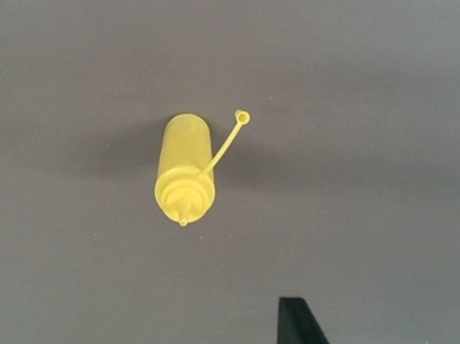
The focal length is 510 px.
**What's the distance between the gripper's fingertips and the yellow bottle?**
About 22 cm.

